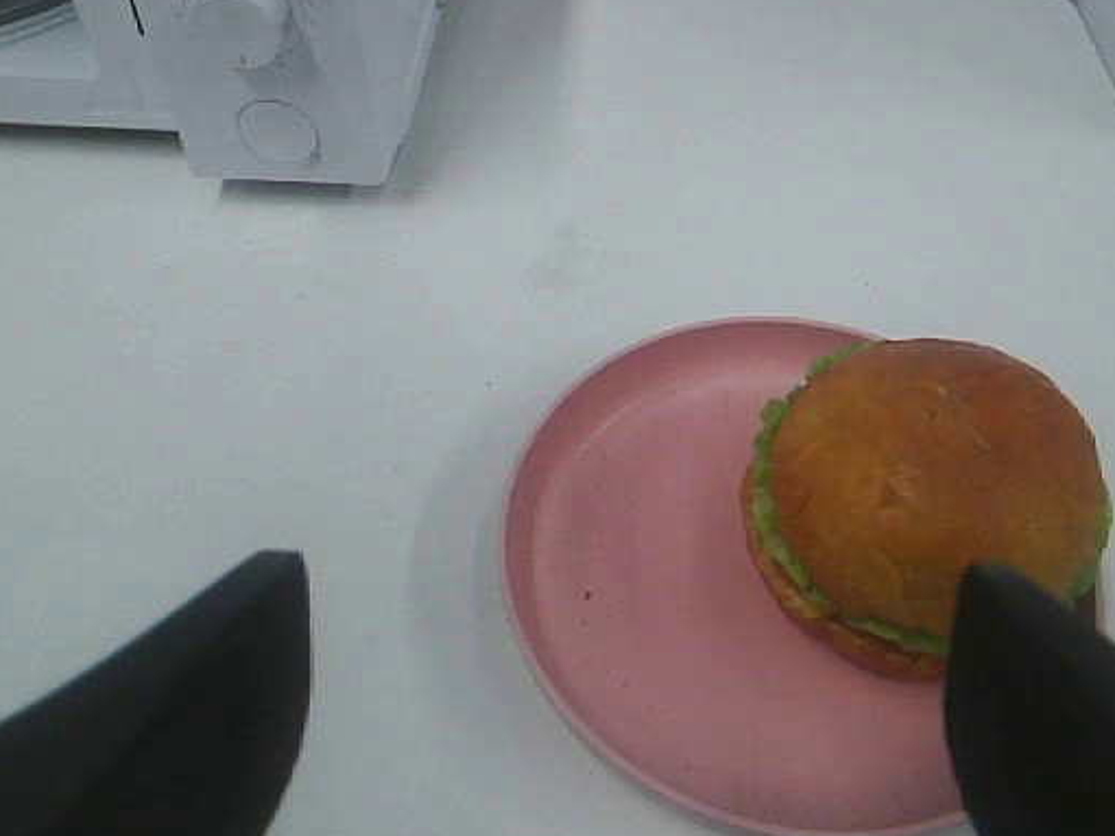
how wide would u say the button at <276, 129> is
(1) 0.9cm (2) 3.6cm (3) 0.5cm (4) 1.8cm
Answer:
2
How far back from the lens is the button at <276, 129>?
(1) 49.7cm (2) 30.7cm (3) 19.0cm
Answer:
1
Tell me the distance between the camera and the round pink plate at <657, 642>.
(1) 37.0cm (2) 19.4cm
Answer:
1
